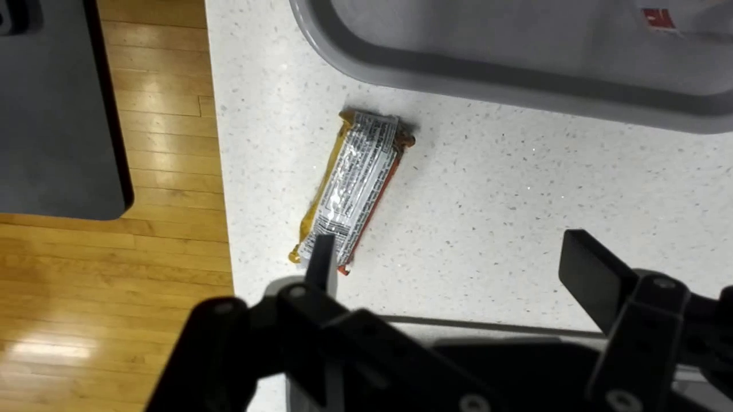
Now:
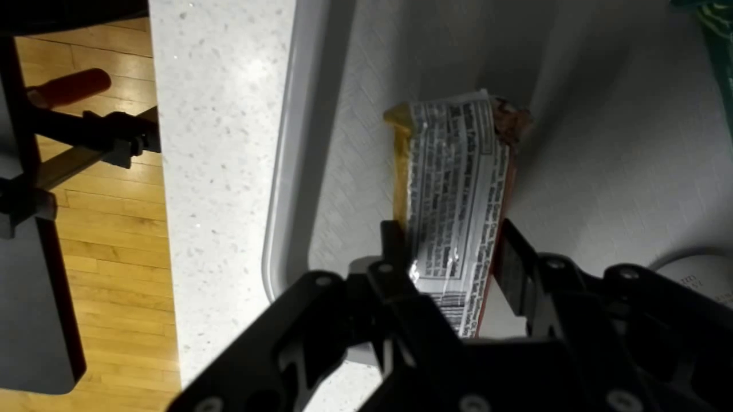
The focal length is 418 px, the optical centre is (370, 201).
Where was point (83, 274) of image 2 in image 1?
[121, 251]
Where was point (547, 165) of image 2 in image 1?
out of view
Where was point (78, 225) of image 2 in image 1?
hidden
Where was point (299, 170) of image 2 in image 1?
out of view
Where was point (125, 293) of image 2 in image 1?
[162, 268]
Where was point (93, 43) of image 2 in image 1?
[120, 18]
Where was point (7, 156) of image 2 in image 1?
out of view
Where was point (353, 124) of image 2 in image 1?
out of view
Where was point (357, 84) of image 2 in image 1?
out of view
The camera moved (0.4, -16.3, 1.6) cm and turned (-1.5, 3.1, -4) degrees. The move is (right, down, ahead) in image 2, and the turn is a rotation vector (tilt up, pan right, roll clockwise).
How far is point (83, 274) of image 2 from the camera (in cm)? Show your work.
Same point in image 1: (121, 251)
Lens distortion: small
With the camera's turn undone = (121, 251) rotated by (1.5, -3.1, 4) degrees = (87, 223)
Parallax in y = 223 − 274 = -51 px
Pixels from centre = 223 − 201 = 22 px
Depth = (focal length × move down − pixels from centre × move ahead) ÷ parallax = (418 × (-16.3) − 22 × 1.6) ÷ (-51) = (-6813.4 − 35.2) ÷ (-51) = -6848.6 ÷ (-51) = 134.3 cm
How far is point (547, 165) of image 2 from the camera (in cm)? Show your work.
Same point in image 1: out of view, so can't triangulate
Estimated depth ≈ 18.8 cm
